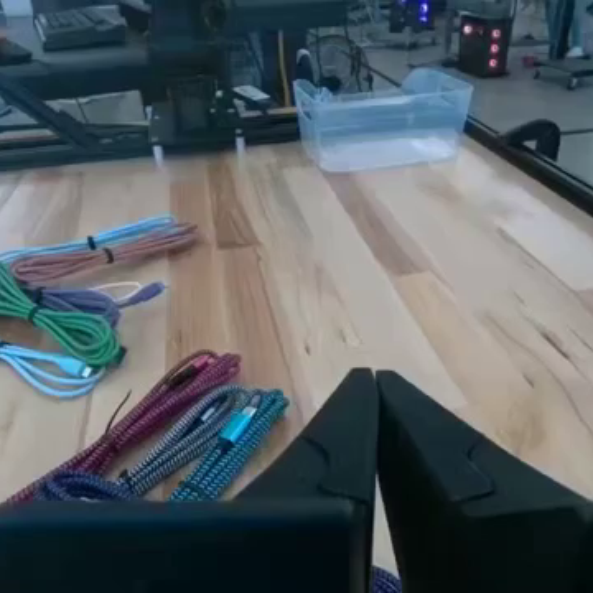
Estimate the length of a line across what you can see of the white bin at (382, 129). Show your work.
Physical size ~ 8.4 cm
Opposite edges: (383, 91), (390, 165)
Apparent size = sqrt((390 - 383)**2 + (165 - 91)**2) = 74 px
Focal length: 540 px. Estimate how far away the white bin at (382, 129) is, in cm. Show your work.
Distance = focal length * physical size / apparent size = 540 * 8.4 / 74 = 61.3 cm
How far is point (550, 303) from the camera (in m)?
0.395
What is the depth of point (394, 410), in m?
0.085
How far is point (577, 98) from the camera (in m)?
4.084
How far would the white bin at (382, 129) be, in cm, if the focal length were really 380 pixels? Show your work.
Distance = focal length * physical size / apparent size = 380 * 8.4 / 74 = 43.1 cm
